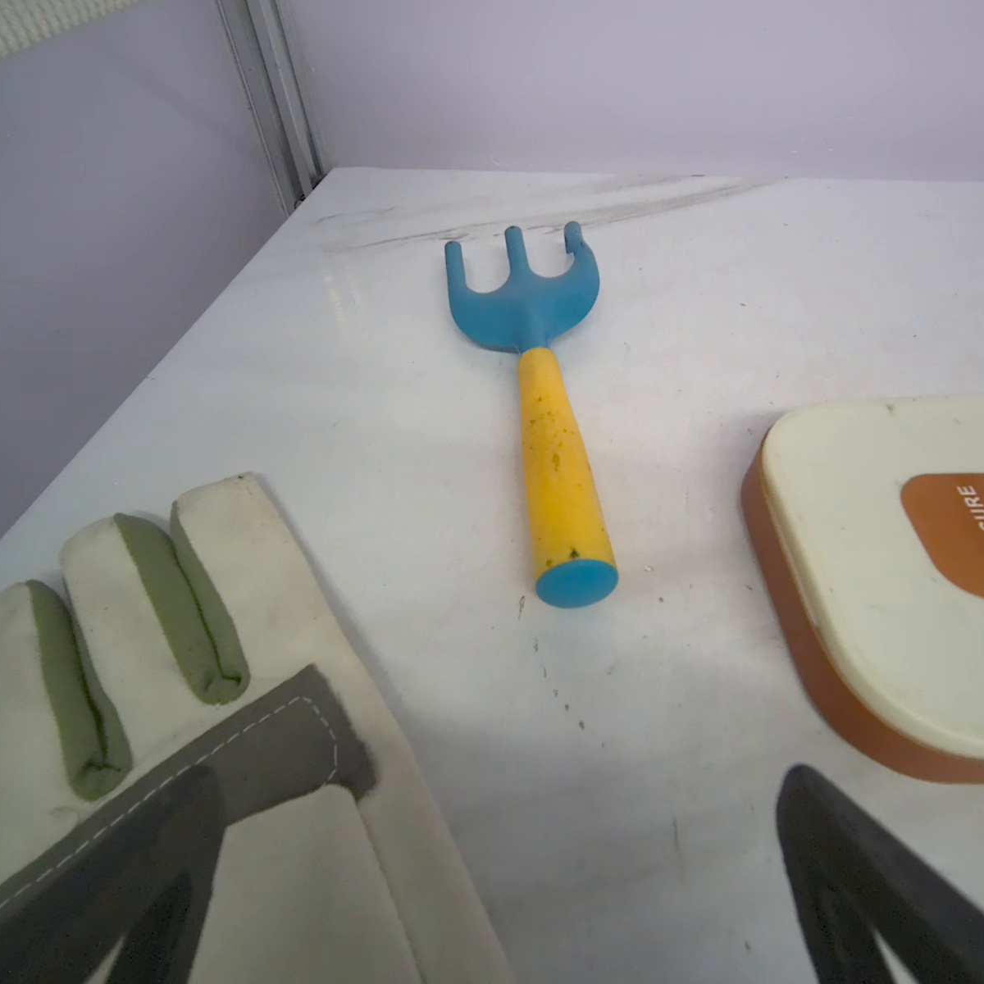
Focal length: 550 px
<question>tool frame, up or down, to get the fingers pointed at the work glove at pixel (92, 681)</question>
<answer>down</answer>
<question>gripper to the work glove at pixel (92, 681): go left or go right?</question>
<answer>left</answer>
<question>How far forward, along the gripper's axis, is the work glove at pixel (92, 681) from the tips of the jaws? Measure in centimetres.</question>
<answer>5.7</answer>
